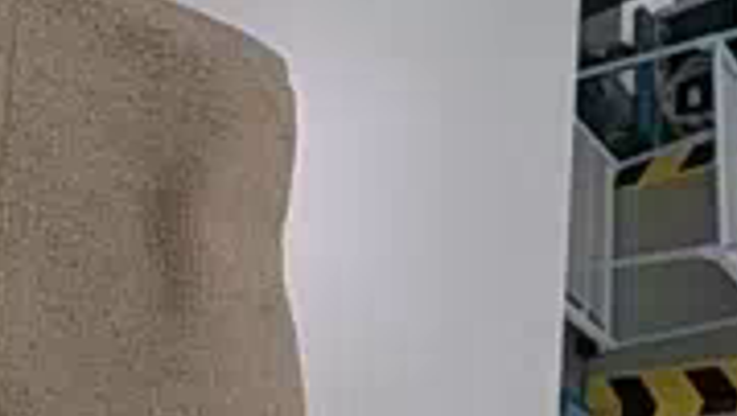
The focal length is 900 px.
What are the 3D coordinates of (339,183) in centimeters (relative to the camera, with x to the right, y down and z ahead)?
(-1.4, -1.0, 39.2)

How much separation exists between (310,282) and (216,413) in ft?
0.326

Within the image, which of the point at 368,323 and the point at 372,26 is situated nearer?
the point at 368,323

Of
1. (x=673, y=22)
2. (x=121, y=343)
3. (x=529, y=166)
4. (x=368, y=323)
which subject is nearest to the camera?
(x=121, y=343)

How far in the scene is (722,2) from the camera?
8.867 ft

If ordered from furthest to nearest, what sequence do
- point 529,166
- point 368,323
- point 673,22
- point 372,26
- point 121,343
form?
point 673,22 > point 529,166 > point 372,26 > point 368,323 > point 121,343

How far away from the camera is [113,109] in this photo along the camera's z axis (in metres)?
0.273

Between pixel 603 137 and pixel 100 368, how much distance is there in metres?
2.543

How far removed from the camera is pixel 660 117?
2621 mm

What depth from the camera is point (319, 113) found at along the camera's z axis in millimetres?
391

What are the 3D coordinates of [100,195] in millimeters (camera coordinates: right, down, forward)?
(-81, -4, 264)

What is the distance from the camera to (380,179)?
0.415 metres

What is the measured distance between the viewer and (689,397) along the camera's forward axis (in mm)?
2146

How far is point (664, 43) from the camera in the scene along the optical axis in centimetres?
277.1

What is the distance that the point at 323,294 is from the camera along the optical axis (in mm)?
364

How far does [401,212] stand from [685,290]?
1.966 m

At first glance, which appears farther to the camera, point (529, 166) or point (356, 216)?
point (529, 166)

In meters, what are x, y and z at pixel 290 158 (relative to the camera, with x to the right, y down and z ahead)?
(-0.029, -0.017, 0.322)

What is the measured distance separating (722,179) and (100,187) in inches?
71.78

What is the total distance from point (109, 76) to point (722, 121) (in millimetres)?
1895

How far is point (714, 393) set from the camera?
2.116 meters

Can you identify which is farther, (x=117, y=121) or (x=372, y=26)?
(x=372, y=26)

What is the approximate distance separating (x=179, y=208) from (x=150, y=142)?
0.075ft
